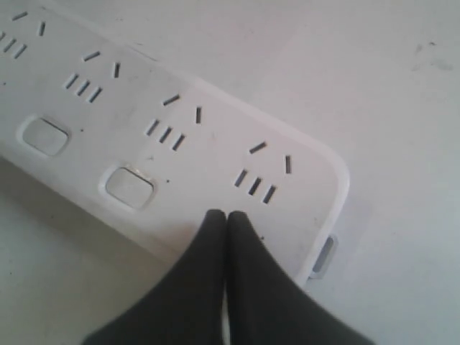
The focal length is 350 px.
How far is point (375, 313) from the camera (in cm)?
16.4
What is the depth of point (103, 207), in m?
0.122
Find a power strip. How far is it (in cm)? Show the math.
Position in the image: (139, 141)
Edges: (113, 226), (191, 77)
Size in pixels = √((191 − 113)² + (226 − 77)²) = 168 px
Physical size ≈ 6.1 cm
Depth = focal length × physical size / size in pixels = 350 × 6.1 / 168 = 12.7 cm
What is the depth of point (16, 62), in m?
0.137
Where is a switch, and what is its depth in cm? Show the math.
Position in the image: (125, 186)
Edges: (110, 176), (147, 199)
Size in pixels = √((147 − 110)² + (199 − 176)²) = 44 px
Physical size ≈ 1.6 cm
Depth = focal length × physical size / size in pixels = 350 × 1.6 / 44 = 12.7 cm
